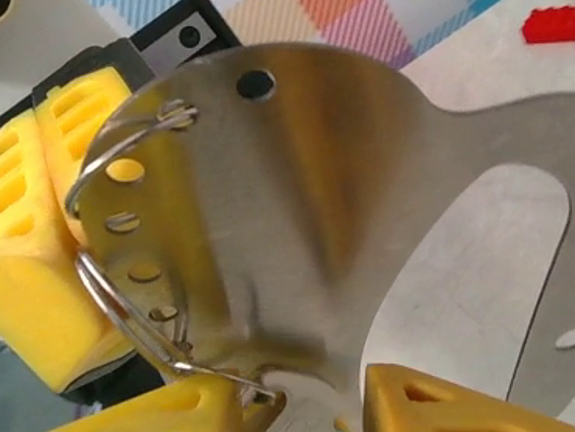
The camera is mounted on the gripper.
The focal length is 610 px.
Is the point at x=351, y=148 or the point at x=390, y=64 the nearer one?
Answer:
Comparing the point at x=351, y=148 and the point at x=390, y=64, the smaller distance from the camera belongs to the point at x=351, y=148.
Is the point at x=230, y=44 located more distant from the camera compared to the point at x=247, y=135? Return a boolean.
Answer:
True
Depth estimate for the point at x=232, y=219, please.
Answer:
The estimated depth of the point at x=232, y=219 from the camera is 9.1 centimeters.
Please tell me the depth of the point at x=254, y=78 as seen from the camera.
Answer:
The camera is separated from the point at x=254, y=78 by 8.6 centimeters.
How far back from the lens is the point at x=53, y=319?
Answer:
In this image, the depth of the point at x=53, y=319 is roughly 9.0 centimeters.
